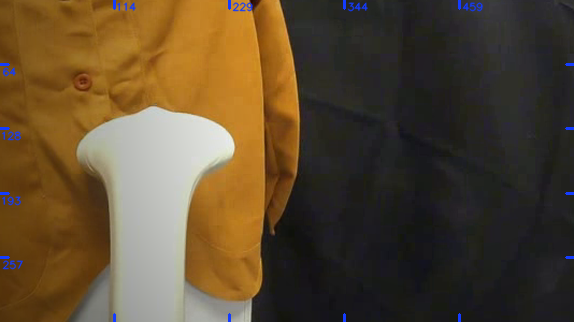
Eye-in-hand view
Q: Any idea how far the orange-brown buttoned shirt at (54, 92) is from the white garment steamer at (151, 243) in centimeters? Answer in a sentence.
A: It comes to 19.7 cm.
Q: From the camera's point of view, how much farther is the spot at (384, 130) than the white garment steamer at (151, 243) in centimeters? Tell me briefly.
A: Roughly 54.3 cm farther from the camera.
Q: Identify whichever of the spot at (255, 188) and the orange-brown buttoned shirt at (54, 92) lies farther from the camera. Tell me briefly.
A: The spot at (255, 188).
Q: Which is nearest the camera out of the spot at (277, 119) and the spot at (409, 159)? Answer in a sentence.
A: The spot at (277, 119) is in front.
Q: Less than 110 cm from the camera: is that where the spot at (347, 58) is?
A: Yes
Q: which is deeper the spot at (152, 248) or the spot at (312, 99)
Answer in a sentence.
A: The spot at (312, 99) is further away.
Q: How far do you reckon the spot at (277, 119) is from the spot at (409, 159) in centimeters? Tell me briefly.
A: Estimated: 34.2 cm.
